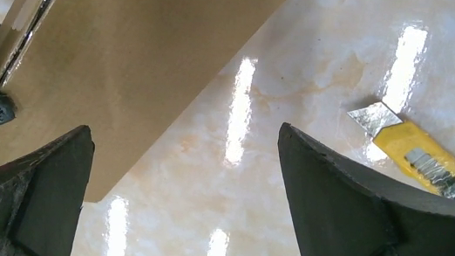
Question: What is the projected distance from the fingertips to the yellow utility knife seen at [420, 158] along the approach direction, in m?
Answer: 0.009 metres

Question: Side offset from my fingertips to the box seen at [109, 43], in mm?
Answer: 33 millimetres left

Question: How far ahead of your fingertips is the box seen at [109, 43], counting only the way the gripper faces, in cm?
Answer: 3.0 centimetres

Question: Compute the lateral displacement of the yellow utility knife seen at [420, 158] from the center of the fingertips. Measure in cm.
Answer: 12.7 centimetres right

